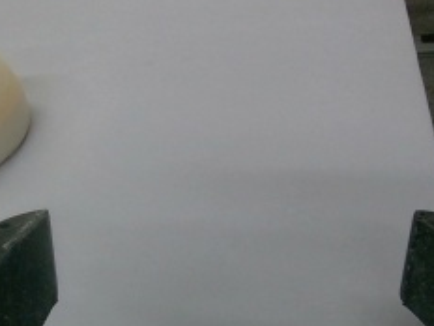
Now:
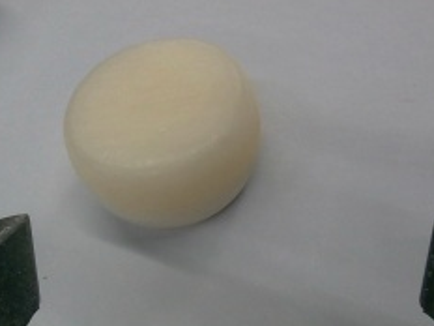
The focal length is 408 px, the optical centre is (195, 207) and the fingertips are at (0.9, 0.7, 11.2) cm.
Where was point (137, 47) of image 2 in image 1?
out of view
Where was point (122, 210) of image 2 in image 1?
out of view
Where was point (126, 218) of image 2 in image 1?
out of view
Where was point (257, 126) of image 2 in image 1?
[14, 90]
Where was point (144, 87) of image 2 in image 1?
out of view
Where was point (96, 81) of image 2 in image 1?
out of view
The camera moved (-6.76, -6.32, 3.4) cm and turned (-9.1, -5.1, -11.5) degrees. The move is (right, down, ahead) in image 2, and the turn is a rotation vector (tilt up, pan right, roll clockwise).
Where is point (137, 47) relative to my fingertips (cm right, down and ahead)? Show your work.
In image 1: out of view, so can't triangulate
Depth by eye ≈ 14.1 cm
Right of the camera = (x - centre x) × depth / focal length = (137 - 195) × 14.1 / 408 = -2.0 cm
Down from the camera = (y - centre y) × depth / focal length = (47 - 207) × 14.1 / 408 = -5.5 cm
From the fingertips = (right, down, depth) - fingertips = (-2.0, -5.5, 14.1) - (0.9, 0.7, 11.2) = (-2.9, -6.2, 2.9) cm
If I closed now, would that point be between the fingertips? no
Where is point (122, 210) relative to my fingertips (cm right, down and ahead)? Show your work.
In image 1: out of view, so can't triangulate
Depth by eye ≈ 12.8 cm
Right of the camera = (x - centre x) × depth / focal length = (122 - 195) × 12.8 / 408 = -2.3 cm
Down from the camera = (y - centre y) × depth / focal length = (210 - 207) × 12.8 / 408 = 0.1 cm
From the fingertips = (right, down, depth) - fingertips = (-2.3, 0.1, 12.8) - (0.9, 0.7, 11.2) = (-3.2, -0.6, 1.6) cm
If I closed now, would that point be between the fingertips? no
